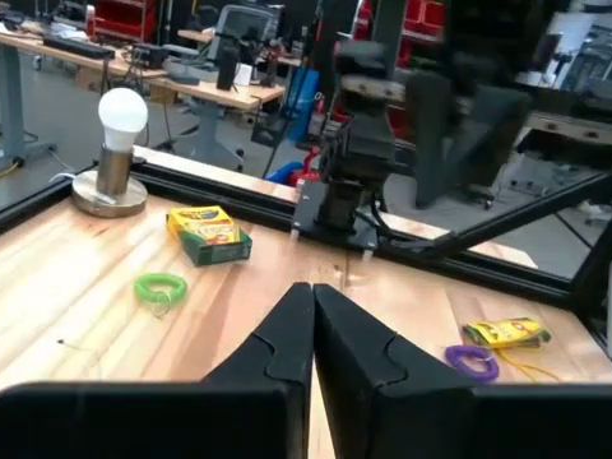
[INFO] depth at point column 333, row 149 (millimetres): 561
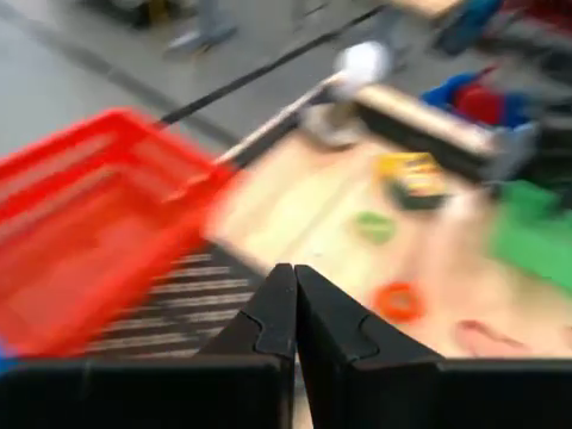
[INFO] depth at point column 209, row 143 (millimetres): 1922
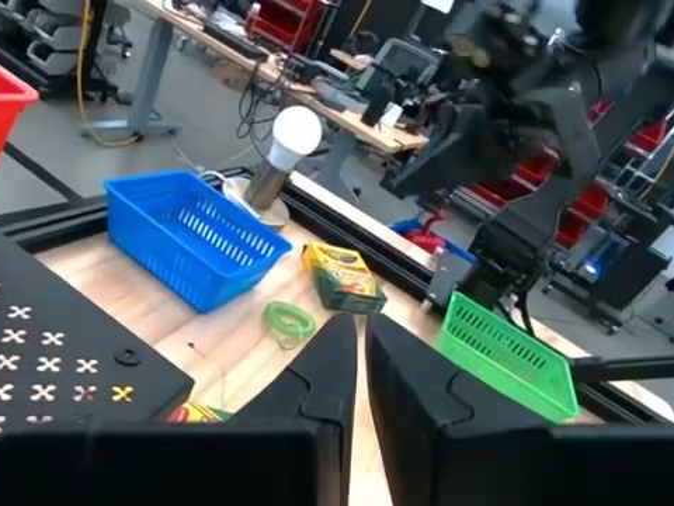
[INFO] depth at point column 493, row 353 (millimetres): 566
